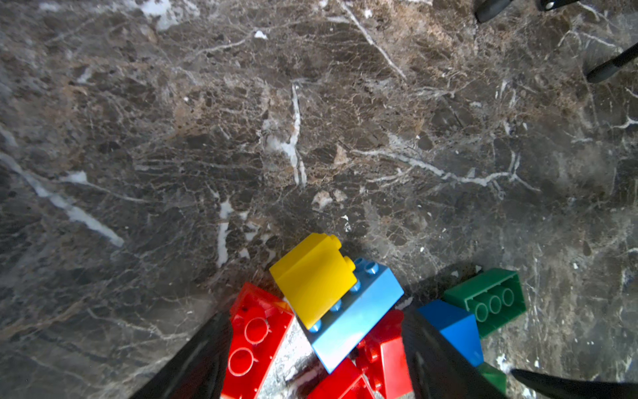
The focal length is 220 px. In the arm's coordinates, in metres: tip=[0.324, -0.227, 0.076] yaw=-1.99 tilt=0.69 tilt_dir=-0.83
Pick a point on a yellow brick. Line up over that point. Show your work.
Yellow brick: at (313, 275)
Spot straight below the gripper: (296, 300)
Gap right in the image ≈ 0.010 m
Gap up in the image ≈ 0.012 m
Image right, in the arm's axes = (cos(yaw), sin(yaw)) = (cos(-1.99), sin(-1.99)) = (-0.407, -0.913)
Image up, in the arm's axes = (-sin(yaw), cos(yaw)) = (0.913, -0.407)
Move = gap right × image right + gap up × image up = 0.010 × (-0.407, -0.913) + 0.012 × (0.913, -0.407) = (0.007, -0.014) m
New position = tip + move = (0.324, -0.227) + (0.007, -0.014) = (0.331, -0.241) m
Length of the move = √(0.007² + (-0.014)²) = 0.016 m
Lined up to begin with (within 0.02 m)? 0.016 < 0.02, so yes
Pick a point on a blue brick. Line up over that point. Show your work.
Blue brick: at (349, 322)
Spot straight below the gripper: (296, 300)
Gap right in the image ≈ 0.033 m
Gap up in the image ≈ -0.015 m
Image right, in the arm's axes = (cos(yaw), sin(yaw)) = (cos(-1.99), sin(-1.99)) = (-0.407, -0.913)
Image up, in the arm's axes = (-sin(yaw), cos(yaw)) = (0.913, -0.407)
Move = gap right × image right + gap up × image up = 0.033 × (-0.407, -0.913) + (-0.015) × (0.913, -0.407) = (-0.027, -0.024) m
New position = tip + move = (0.324, -0.227) + (-0.027, -0.024) = (0.297, -0.251) m
Length of the move = √((-0.027)² + (-0.024)²) = 0.036 m
Lined up to begin with (within 0.02 m)? 0.036 ≥ 0.02, so no
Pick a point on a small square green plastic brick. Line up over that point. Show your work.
Small square green plastic brick: at (488, 295)
Spot straight below the gripper: (296, 300)
Gap right in the image ≈ 0.164 m
Gap up in the image ≈ -0.014 m, after correcting for the viewing angle (in raw pixels, the point is above the landing spot)
Image right, in the arm's axes = (cos(yaw), sin(yaw)) = (cos(-1.99), sin(-1.99)) = (-0.407, -0.913)
Image up, in the arm's axes = (-sin(yaw), cos(yaw)) = (0.913, -0.407)
Move = gap right × image right + gap up × image up = 0.164 × (-0.407, -0.913) + (-0.014) × (0.913, -0.407) = (-0.080, -0.144) m
New position = tip + move = (0.324, -0.227) + (-0.080, -0.144) = (0.244, -0.371) m
Length of the move = √((-0.080)² + (-0.144)²) = 0.165 m
Lined up to begin with (within 0.02 m)? 0.165 ≥ 0.02, so no
